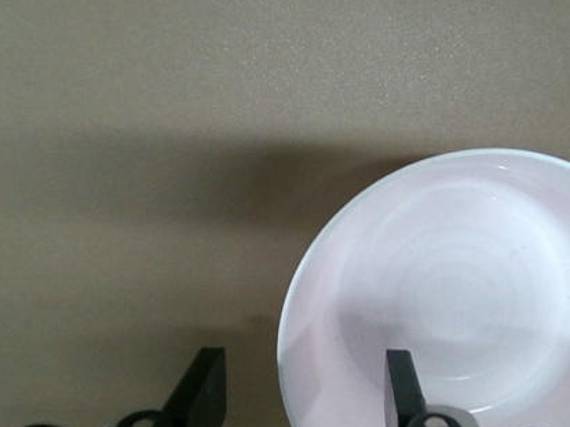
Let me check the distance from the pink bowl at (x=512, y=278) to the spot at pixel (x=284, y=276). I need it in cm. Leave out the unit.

8

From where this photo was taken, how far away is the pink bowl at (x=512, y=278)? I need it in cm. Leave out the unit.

19

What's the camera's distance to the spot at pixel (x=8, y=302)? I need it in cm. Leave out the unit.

21

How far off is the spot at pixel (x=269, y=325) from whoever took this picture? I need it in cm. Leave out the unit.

20

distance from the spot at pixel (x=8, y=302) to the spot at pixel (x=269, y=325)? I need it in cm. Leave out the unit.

10

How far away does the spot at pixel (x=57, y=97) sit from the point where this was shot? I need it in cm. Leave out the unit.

19

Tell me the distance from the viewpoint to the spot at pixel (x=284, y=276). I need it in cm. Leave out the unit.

20

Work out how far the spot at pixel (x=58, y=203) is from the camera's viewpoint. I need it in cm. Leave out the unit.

20

